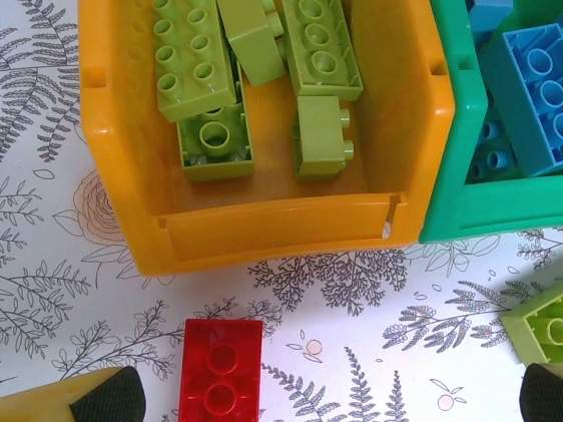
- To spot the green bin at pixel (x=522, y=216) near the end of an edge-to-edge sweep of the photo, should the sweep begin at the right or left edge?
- Left.
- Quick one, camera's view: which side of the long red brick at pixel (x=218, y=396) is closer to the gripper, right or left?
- Right.
